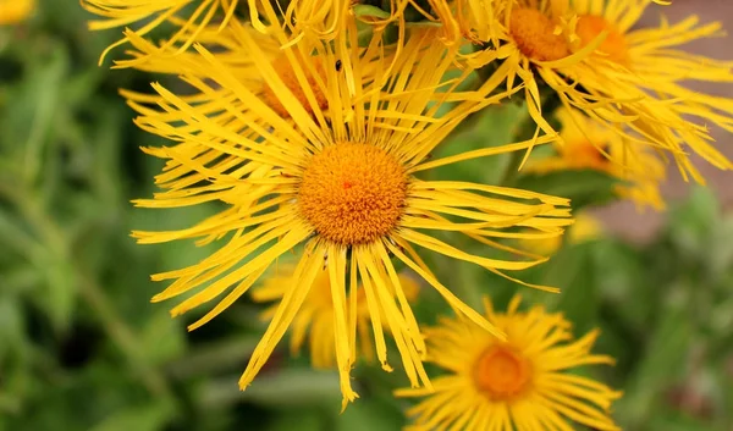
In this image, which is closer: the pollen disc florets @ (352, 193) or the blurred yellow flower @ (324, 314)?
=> the pollen disc florets
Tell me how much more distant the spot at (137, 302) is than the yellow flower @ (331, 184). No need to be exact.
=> around 7 inches
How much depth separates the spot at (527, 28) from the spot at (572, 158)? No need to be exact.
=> around 3 inches
